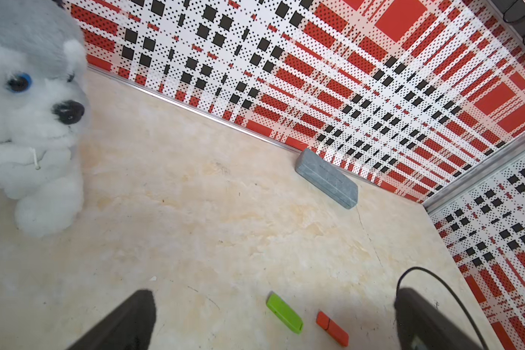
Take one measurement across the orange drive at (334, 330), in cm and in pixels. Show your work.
True span ~ 5.9 cm
Endpoints: (317, 315), (348, 343)
Apparent span = sqrt((348 - 317)**2 + (343 - 315)**2) = 42 px
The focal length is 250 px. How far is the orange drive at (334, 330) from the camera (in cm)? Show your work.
Distance from the camera = focal length * true span / apparent span = 250 * 5.9 / 42 = 35.1 cm
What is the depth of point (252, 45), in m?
0.494
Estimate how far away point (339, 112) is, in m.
0.631
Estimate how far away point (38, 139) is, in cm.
18.7
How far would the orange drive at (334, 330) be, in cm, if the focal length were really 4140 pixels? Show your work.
Distance from the camera = focal length * true span / apparent span = 4140 * 5.9 / 42 = 581.6 cm
